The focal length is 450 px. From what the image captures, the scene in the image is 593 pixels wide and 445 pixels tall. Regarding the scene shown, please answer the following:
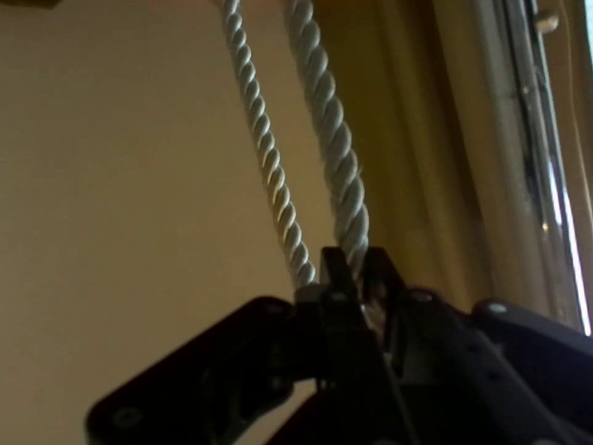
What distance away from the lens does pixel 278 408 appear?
11.9 centimetres

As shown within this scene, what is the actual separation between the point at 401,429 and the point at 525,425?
0.066 ft

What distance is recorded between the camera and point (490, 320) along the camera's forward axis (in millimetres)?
120

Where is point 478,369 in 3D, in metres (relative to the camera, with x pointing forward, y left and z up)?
(0.092, -0.036, -0.029)

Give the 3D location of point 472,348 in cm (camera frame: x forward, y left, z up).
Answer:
(9.9, -3.7, -2.7)

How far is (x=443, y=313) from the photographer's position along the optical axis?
0.121m

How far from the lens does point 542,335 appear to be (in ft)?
0.369

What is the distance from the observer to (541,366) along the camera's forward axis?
110 millimetres

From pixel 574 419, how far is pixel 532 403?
0.036m

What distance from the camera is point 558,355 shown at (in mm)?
108

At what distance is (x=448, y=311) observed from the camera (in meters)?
0.123

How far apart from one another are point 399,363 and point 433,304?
20 millimetres

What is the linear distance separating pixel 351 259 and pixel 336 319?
0.173ft

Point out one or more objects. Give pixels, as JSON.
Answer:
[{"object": "twisted white cord", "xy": [335, 131]}]

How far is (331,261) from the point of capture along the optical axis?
15.6 cm
